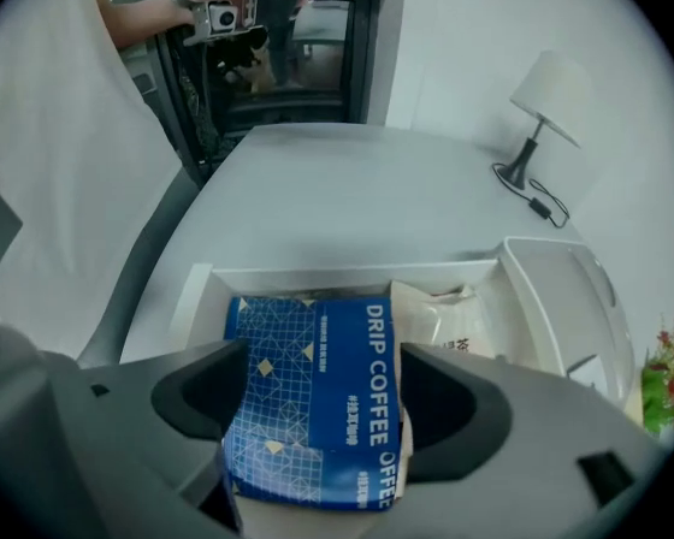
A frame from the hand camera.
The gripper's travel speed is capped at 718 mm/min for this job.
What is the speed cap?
The travel speed is capped at 718 mm/min.
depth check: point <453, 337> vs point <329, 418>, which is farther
point <453, 337>
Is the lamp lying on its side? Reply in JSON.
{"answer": "no"}
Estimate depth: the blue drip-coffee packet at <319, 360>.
~10.7 centimeters
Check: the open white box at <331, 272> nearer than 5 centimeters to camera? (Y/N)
N
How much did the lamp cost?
I can't tell the lamp's price from a photo.
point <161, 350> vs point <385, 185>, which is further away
point <385, 185>
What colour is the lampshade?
White or off-white
